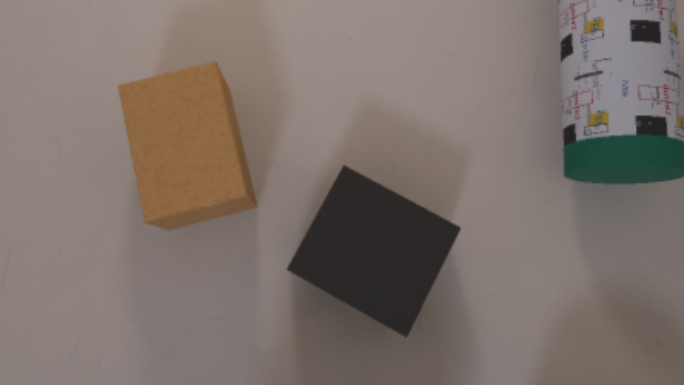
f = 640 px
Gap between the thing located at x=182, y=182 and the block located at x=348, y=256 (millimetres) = 34 millimeters
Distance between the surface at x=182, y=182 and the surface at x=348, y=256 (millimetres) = 92 millimeters
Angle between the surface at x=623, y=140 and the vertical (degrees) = 66°
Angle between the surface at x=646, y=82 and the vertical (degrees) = 90°
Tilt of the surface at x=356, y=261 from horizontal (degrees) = 0°
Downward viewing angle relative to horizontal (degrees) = 82°
